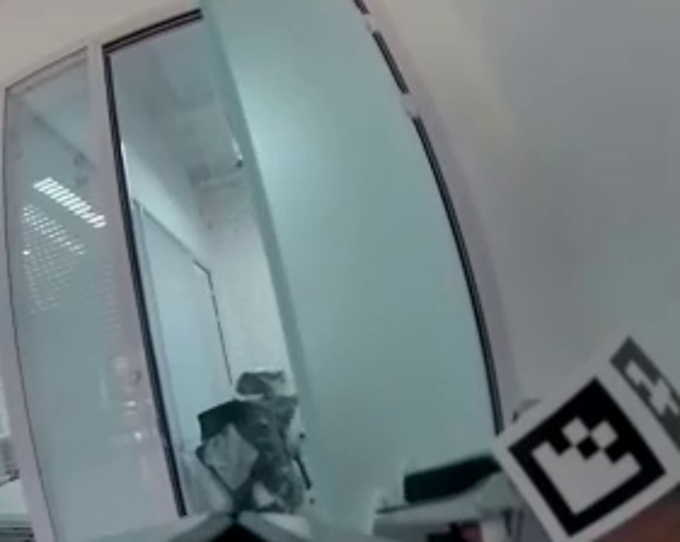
> How far apart are the surface at 88,352 and the surface at 122,286 in real space, point to point? Measure in cm.
approx. 20.3 cm
> Depth reading at the surface at 463,182? Measure in cm.
approx. 97.2 cm
> Estimate depth: the surface at 122,286. Measure in cm.
approx. 81.7 cm
> How far is the surface at 61,148 from me, looking through this camera? Measure in cm.
approx. 88.3 cm
> What's the camera depth reading for the surface at 90,153? Measure in cm.
approx. 88.8 cm
> How far into the scene is the surface at 88,352, counting from the camera? Measure in cm.
approx. 77.3 cm
